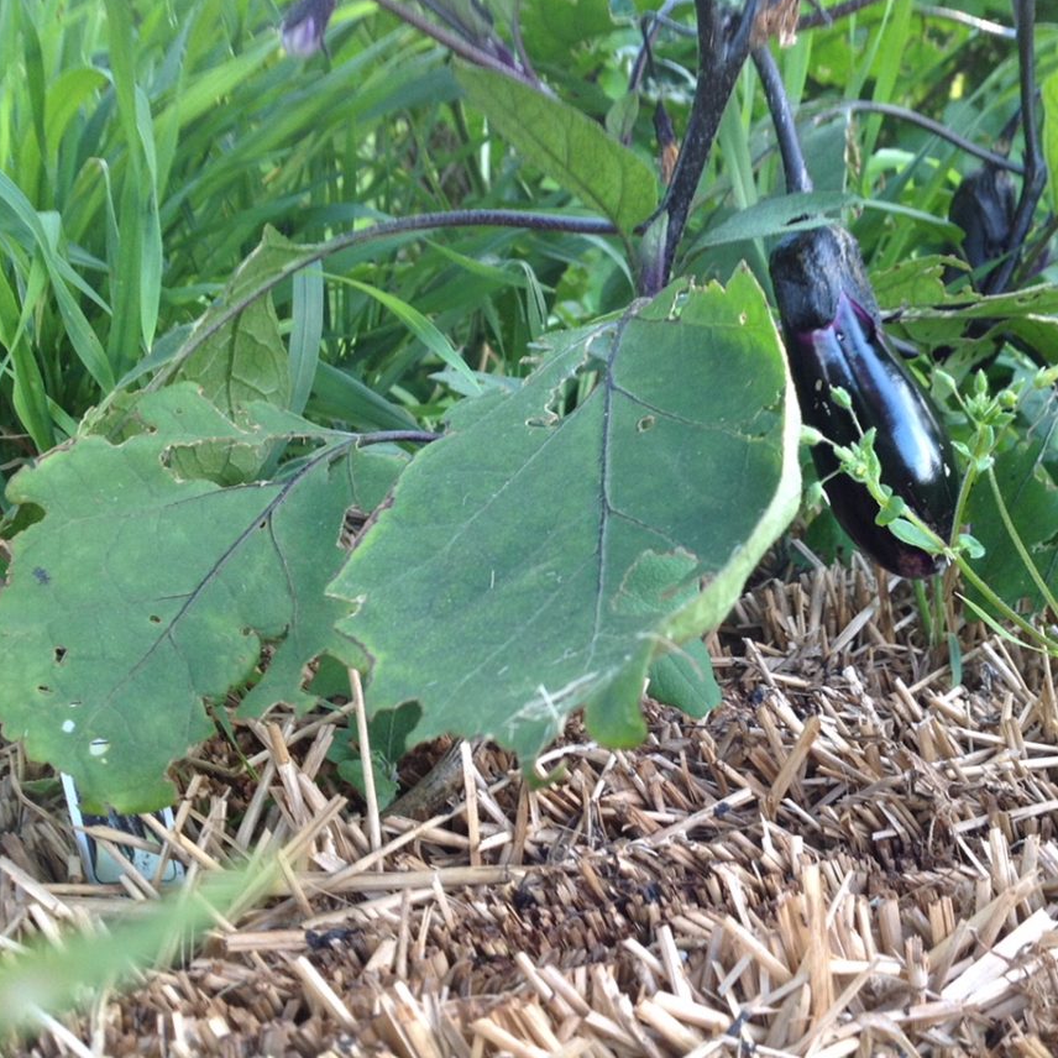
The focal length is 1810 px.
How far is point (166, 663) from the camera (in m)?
0.641
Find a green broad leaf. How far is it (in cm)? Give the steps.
Position in the image: (580, 523)
Endpoints: (375, 710), (775, 331)
Apparent size = sqrt((775 - 375)**2 + (710 - 331)**2) = 551 px
Actual size ~ 18.1 cm
Distance = focal length * actual size / apparent size = 1810 * 18.1 / 551 = 59.5 cm
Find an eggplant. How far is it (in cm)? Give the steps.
Position in the image: (870, 387)
Endpoints: (799, 232), (927, 574)
Apparent size = sqrt((927 - 799)**2 + (574 - 232)**2) = 365 px
Actual size ~ 14.6 cm
Distance = focal length * actual size / apparent size = 1810 * 14.6 / 365 = 72.4 cm
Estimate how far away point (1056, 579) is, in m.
0.753
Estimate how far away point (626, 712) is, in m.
0.524
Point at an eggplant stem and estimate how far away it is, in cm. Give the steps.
Position in the image: (782, 121)
Endpoints: (760, 46), (802, 190)
Apparent size = sqrt((802 - 760)**2 + (190 - 46)**2) = 150 px
Actual size ~ 6.2 cm
Distance = focal length * actual size / apparent size = 1810 * 6.2 / 150 = 74.8 cm
